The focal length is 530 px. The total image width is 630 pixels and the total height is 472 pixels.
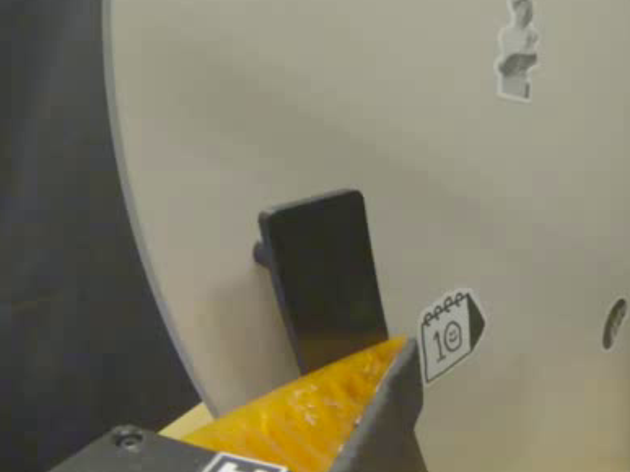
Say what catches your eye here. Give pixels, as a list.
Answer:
- black handle (319,279)
- grey shoe cabinet door (376,98)

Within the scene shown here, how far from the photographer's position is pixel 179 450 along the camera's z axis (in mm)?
100

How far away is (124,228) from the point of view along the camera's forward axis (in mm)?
1194

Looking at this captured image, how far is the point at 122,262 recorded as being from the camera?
1201 millimetres

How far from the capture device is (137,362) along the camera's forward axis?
48.51 inches

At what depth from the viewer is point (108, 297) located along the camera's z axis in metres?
1.19
